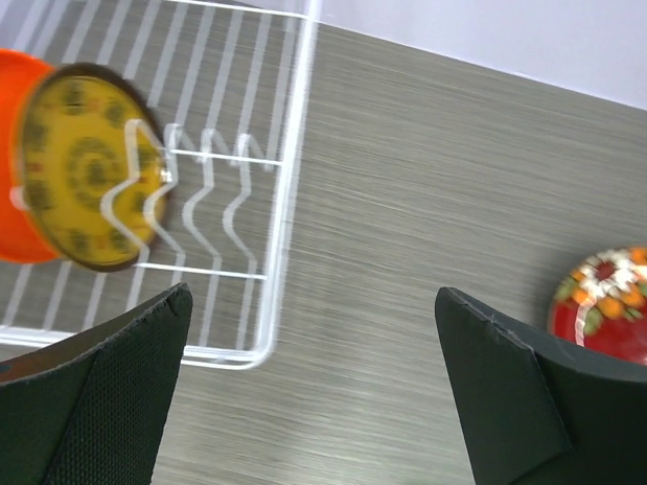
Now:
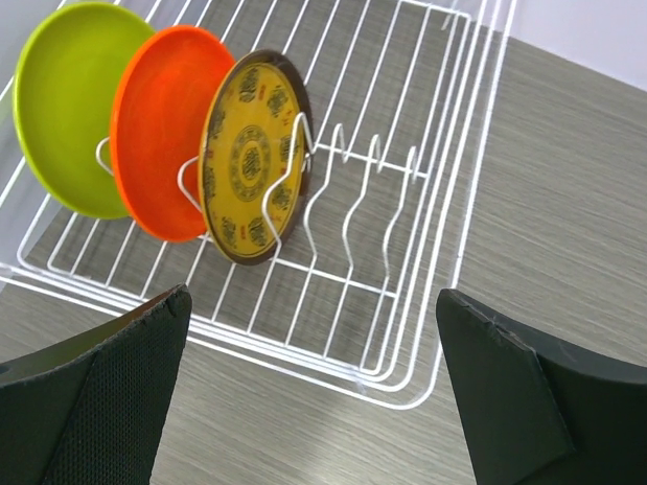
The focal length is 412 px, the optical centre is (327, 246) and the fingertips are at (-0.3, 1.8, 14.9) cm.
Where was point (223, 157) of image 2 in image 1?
[55, 170]
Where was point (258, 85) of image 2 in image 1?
[87, 98]
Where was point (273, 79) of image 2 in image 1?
[104, 92]
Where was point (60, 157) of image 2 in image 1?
out of view
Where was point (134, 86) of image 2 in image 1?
out of view
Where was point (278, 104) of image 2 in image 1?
[117, 115]
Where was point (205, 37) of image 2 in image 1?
[19, 57]
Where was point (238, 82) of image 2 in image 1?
[58, 95]
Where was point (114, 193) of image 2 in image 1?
out of view
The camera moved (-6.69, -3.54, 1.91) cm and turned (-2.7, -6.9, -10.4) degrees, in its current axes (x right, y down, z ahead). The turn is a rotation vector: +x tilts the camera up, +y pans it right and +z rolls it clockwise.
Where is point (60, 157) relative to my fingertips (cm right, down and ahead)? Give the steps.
Same point in image 1: out of view, so can't triangulate
Depth ≈ 26.3 cm
Right of the camera ≈ -17.3 cm
Down from the camera ≈ -5.8 cm
Offset = (right, down, depth) − fingertips = (-17.3, -5.8, 26.3) − (-0.3, 1.8, 14.9) = (-17.0, -7.6, 11.4) cm
Would the fingertips close on that exact spot? no
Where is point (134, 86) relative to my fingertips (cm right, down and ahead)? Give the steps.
Same point in image 1: out of view, so can't triangulate
Depth ≈ 24.3 cm
Right of the camera ≈ -11.5 cm
Down from the camera ≈ -9.6 cm
Offset = (right, down, depth) − fingertips = (-11.5, -9.6, 24.3) − (-0.3, 1.8, 14.9) = (-11.2, -11.4, 9.4) cm
Would the fingertips close on that exact spot? no
